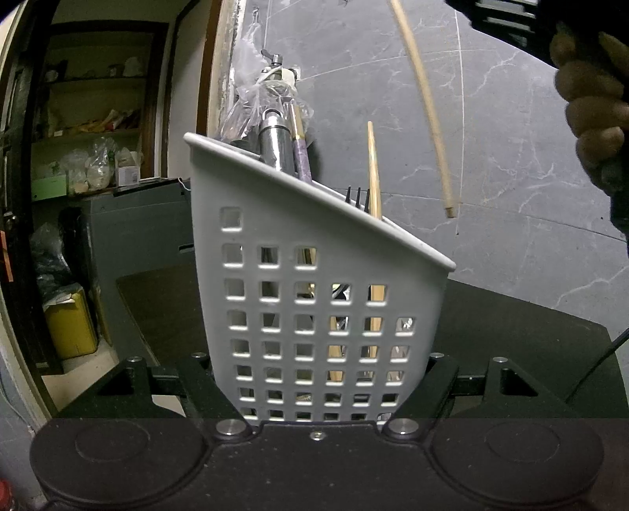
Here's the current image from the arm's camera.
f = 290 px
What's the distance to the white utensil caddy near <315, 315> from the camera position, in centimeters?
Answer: The white utensil caddy near <315, 315> sits about 8.6 centimeters away.
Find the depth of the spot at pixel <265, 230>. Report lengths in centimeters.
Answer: Roughly 7.6 centimeters.
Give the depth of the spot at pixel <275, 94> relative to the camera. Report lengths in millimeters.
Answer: Close to 552 millimeters.
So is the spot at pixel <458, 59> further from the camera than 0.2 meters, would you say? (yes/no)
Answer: Yes
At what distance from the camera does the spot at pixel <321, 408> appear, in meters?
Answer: It's 0.099 meters away.
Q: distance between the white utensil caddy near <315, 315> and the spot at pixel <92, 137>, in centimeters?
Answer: It comes to 206.5 centimeters.
